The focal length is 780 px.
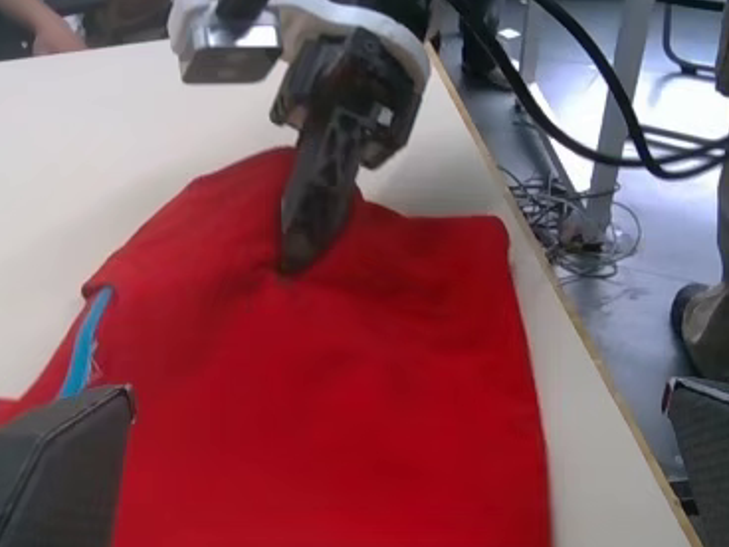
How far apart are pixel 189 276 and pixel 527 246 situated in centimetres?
16.4

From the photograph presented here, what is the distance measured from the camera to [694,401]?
3.85 inches

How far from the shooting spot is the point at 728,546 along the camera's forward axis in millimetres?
89

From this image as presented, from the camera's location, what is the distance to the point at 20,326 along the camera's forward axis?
36.2 centimetres

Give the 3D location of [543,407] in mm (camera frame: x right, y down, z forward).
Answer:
(67, 51, 296)

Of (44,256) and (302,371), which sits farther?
(44,256)

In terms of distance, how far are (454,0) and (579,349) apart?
0.162 metres

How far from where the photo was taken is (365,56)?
32.4 cm

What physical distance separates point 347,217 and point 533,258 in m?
0.096

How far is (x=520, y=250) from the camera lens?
384 mm

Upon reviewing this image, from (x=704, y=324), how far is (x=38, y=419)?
1246 millimetres

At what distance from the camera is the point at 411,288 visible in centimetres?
34.5

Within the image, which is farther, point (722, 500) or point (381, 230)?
point (381, 230)

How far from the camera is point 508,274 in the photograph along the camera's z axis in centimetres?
35.1

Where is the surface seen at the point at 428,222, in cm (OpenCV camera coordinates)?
(3.1, -2.4, 38.5)

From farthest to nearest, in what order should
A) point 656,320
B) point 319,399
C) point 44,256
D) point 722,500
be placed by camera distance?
point 656,320 > point 44,256 > point 319,399 > point 722,500

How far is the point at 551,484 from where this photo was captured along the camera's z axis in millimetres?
265

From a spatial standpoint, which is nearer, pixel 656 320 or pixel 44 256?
pixel 44 256

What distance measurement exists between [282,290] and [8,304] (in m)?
0.152

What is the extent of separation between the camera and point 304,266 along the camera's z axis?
1.107 feet

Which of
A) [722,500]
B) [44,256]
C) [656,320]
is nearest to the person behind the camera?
[722,500]

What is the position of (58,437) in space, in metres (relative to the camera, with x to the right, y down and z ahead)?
(-0.030, 0.016, 0.074)

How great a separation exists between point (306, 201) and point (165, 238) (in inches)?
2.91
